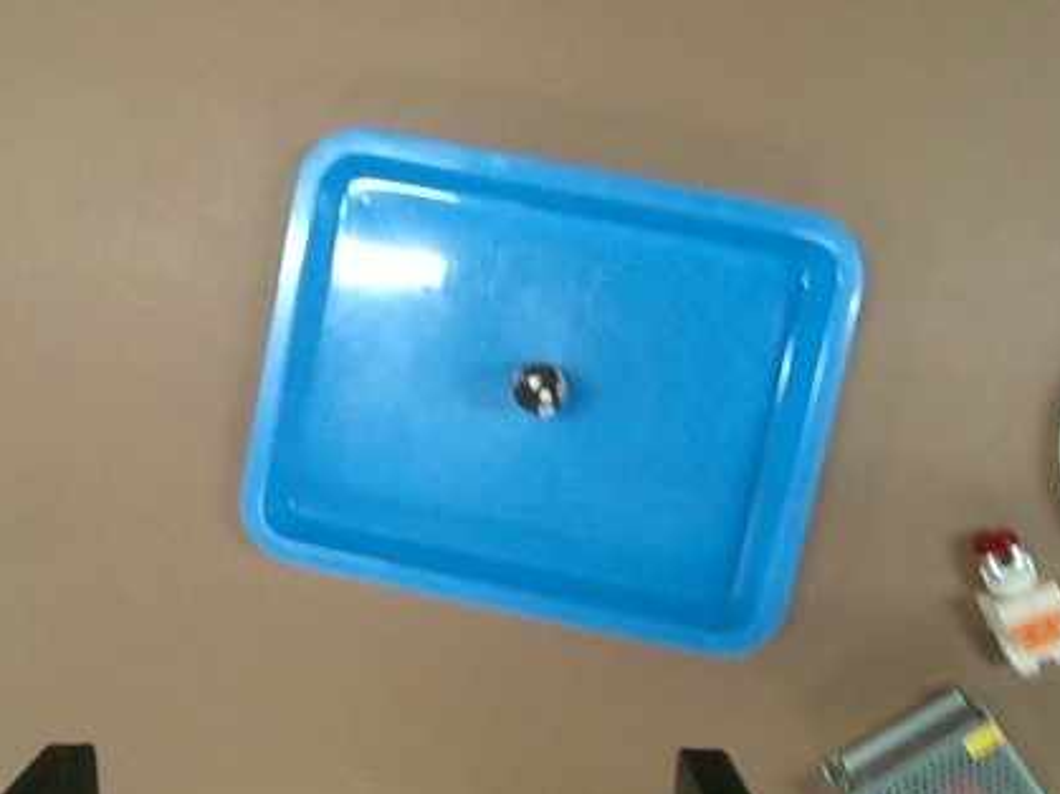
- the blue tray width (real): 33.3 cm.
